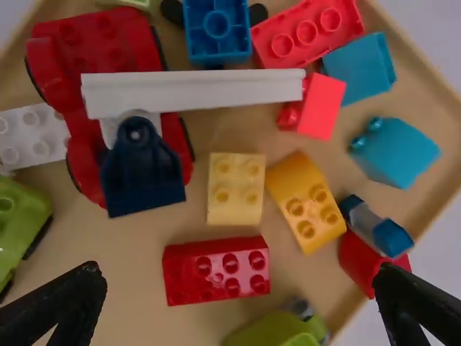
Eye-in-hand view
teleop here, will the small yellow block located at (235, 178) fit between the pads at 0.6 inches open? Yes or no? no
What is the distance between the camera and the small yellow block located at (235, 178)? 6.3 inches
